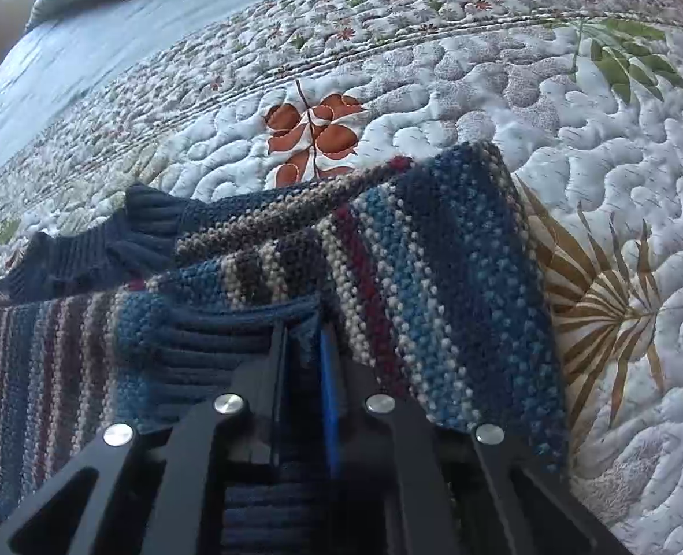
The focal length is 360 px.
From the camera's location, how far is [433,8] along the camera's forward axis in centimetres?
18.7

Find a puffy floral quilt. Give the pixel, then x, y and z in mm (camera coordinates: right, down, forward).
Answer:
(560,103), at (117, -86, 142)

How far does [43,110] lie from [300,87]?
19.71 inches

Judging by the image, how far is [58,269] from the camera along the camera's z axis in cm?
18.1

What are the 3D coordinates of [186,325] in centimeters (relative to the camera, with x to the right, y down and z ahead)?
(-6.0, 2.0, 12.8)

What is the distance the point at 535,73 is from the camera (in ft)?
0.50

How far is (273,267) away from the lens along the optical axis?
132 millimetres

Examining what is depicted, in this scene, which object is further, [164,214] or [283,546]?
[164,214]

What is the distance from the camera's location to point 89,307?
0.14 m

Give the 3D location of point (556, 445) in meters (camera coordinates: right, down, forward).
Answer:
(0.064, 0.050, 0.082)

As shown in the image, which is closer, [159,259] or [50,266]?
[159,259]

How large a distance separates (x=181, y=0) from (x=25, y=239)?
0.39 meters

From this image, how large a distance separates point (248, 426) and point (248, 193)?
0.12 m

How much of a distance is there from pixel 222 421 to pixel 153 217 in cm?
14.1

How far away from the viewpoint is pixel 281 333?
11.0 cm

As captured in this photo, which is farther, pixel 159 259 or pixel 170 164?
pixel 170 164

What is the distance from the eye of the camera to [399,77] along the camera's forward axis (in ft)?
0.57

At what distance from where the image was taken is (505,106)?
15.0 cm
